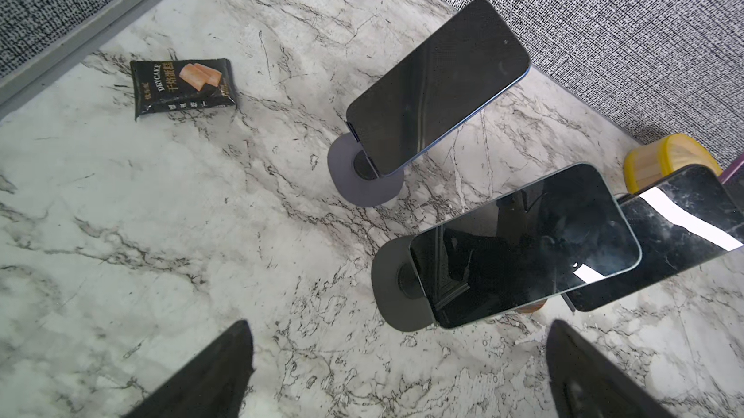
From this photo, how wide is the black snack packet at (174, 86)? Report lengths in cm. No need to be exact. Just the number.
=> 4
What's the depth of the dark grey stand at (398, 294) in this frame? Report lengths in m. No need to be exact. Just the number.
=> 0.28
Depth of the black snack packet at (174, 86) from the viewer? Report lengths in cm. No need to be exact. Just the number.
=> 25
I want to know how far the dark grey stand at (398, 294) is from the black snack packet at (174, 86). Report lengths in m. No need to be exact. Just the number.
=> 0.26
